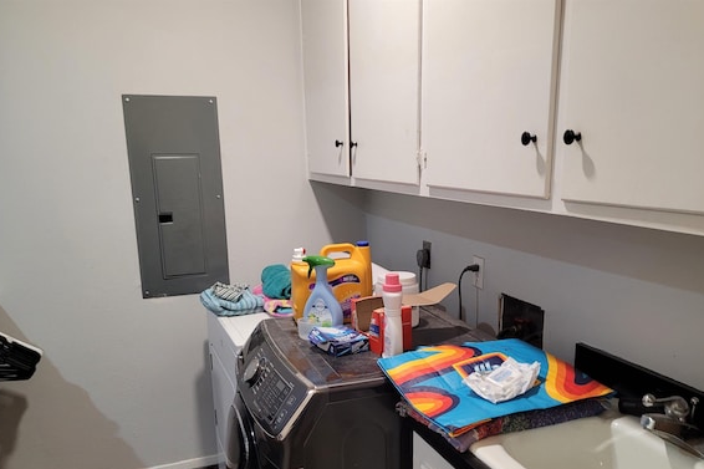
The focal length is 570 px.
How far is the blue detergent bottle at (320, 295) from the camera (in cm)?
175.8
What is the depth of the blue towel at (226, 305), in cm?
223.2
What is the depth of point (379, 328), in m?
1.581
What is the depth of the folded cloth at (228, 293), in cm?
230.1
